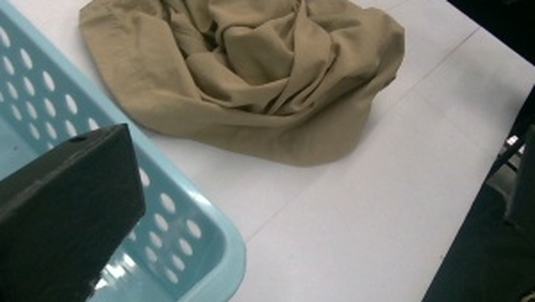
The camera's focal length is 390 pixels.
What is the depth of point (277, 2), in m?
0.25
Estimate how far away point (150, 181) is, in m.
0.15
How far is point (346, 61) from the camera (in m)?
0.25
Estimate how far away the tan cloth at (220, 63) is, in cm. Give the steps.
Physical span ≈ 20.1 cm
Edge pixels: (97, 63), (398, 63)
Span in the image = 398 − 97 = 301 px
Distance from the camera = focal length × physical span / span in the image = 390 × 20.1 / 301 = 26.0 cm
